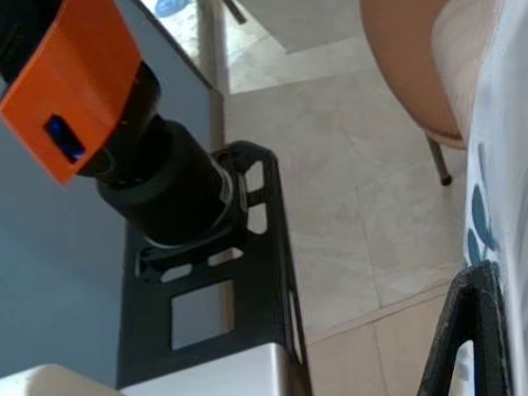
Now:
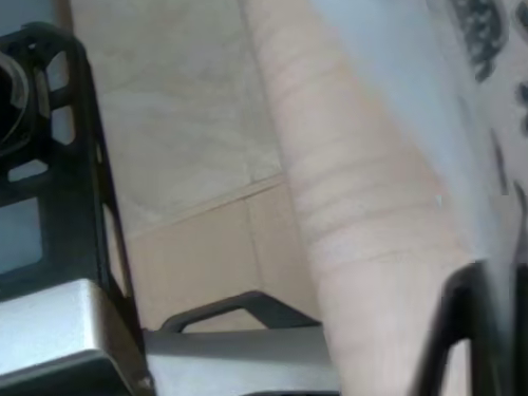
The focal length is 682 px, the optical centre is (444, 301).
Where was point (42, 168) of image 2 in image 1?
[238, 254]
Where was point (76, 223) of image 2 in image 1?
[267, 296]
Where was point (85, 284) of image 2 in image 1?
[273, 347]
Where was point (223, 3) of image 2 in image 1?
[357, 155]
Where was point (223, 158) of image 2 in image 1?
[354, 286]
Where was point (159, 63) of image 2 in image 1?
[300, 207]
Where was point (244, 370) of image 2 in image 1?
out of view
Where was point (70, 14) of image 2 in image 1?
hidden
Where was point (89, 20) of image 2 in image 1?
hidden
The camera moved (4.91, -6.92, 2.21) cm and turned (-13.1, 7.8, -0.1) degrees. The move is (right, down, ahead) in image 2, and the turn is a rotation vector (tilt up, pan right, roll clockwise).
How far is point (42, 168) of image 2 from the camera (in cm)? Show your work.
Same point in image 1: (238, 254)
Lens distortion: small
Corrected for the turn = (238, 254) rotated by (13.1, -7.8, 0.1) degrees = (119, 84)
Parallax in y = 84 - 168 = -84 px
Pixels from centre = 84 - 301 = -217 px
Depth = (focal length * move down - pixels from centre * move ahead) / parallax = (682 * (-6.92) - (-217) * 2.21) / (-84) = (-4719.44 - (-479.57)) / (-84) = -4239.87 / (-84) = 50.5 cm
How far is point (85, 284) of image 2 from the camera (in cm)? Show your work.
Same point in image 1: (273, 347)
Lens distortion: small
Corrected for the turn = (273, 347) rotated by (13.1, -7.8, 0.1) degrees = (167, 188)
Parallax in y = 188 - 284 = -96 px
Pixels from centre = 188 - 301 = -113 px
Depth = (focal length * move down - pixels from centre * move ahead) / parallax = (682 * (-6.92) - (-113) * 2.21) / (-96) = (-4719.44 - (-249.73)) / (-96) = -4469.71 / (-96) = 46.6 cm
